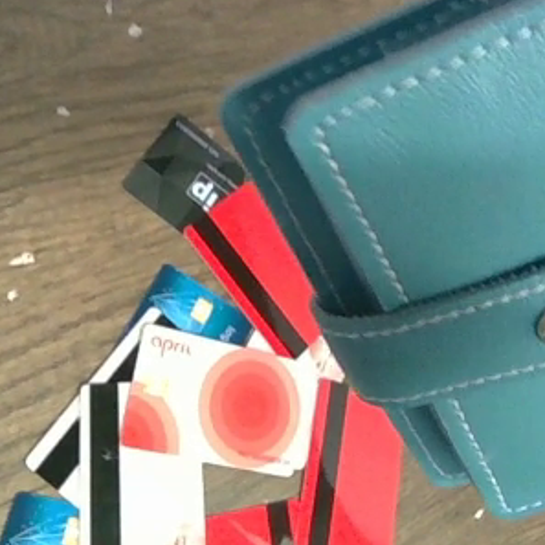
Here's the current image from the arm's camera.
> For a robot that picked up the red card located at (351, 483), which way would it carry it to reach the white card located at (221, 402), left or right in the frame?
Left.
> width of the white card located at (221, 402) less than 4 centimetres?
No.
